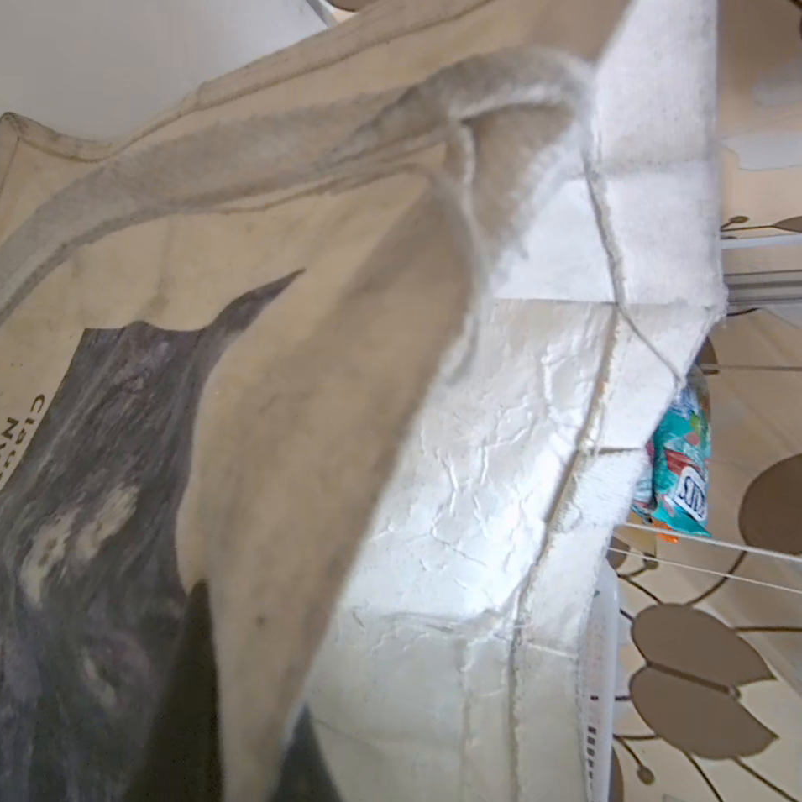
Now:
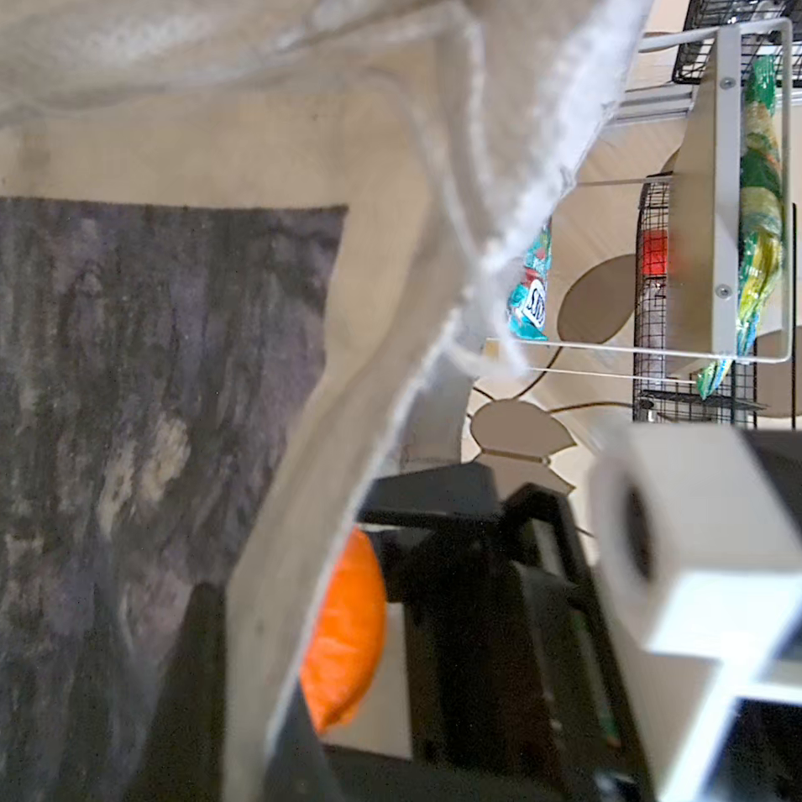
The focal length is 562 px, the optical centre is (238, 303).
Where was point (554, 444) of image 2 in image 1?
[745, 673]
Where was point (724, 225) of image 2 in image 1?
out of view
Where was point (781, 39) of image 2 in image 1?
out of view
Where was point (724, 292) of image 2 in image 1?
out of view
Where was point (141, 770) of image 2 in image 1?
on the gripper
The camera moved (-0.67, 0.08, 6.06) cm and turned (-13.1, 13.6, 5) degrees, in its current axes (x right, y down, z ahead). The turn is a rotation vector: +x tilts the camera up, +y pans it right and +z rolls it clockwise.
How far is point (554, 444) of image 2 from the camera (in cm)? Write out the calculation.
Same point in image 1: (745, 673)
Lens distortion: small, but non-square pixels can throw off triangulation
Depth by eye ≈ 80.1 cm
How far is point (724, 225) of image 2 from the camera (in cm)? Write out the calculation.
Same point in image 1: out of view, so can't triangulate
Depth by eye ≈ 35.5 cm
